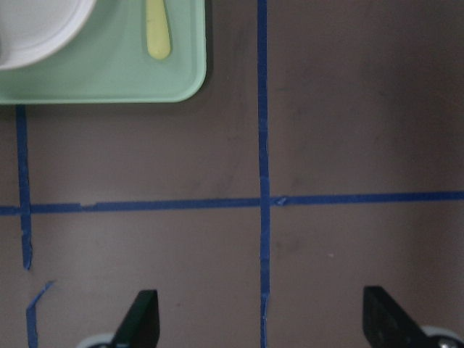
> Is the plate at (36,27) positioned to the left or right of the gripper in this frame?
Should be left.
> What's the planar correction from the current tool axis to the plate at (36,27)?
It's 20.4 centimetres to the left and 18.3 centimetres up.
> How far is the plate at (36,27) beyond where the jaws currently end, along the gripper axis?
18.1 centimetres along the approach axis.
